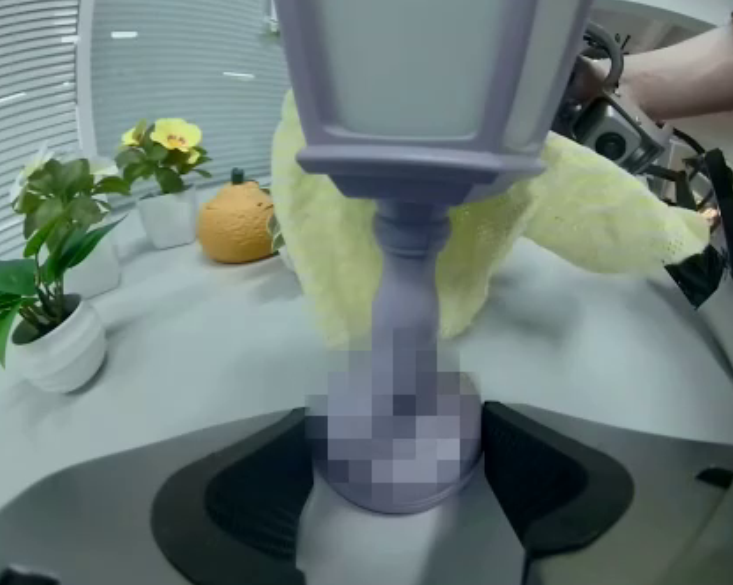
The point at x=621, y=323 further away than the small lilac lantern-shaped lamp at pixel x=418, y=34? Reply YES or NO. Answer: YES.
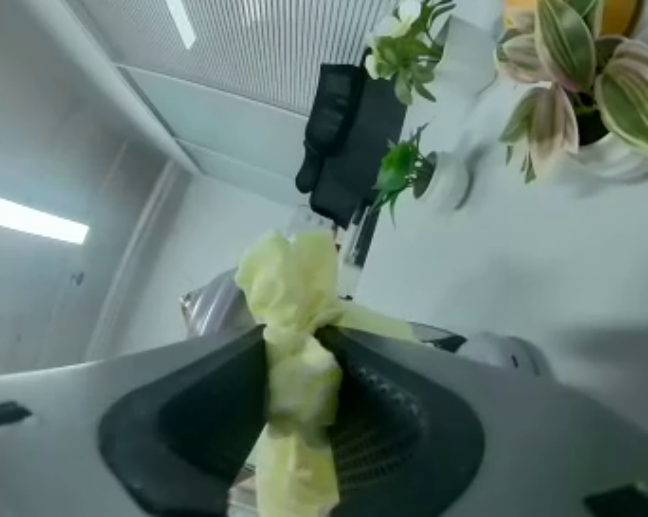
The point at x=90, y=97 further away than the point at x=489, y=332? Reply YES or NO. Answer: YES.
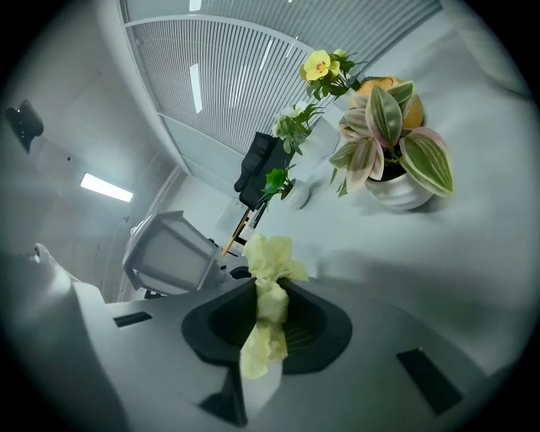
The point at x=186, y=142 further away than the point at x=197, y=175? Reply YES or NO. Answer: NO.
